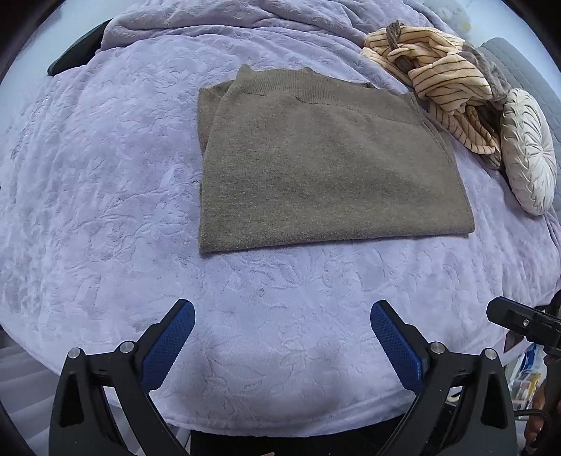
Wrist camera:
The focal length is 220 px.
Find the lavender bedspread and give the pixel. Return JSON.
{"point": [105, 210]}
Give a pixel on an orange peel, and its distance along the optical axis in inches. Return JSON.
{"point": null, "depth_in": null}
Kindly provide the distance between the surface at (461, 247) and the surface at (310, 66). I need it in inches. Return JSON.
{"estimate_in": 17.0}
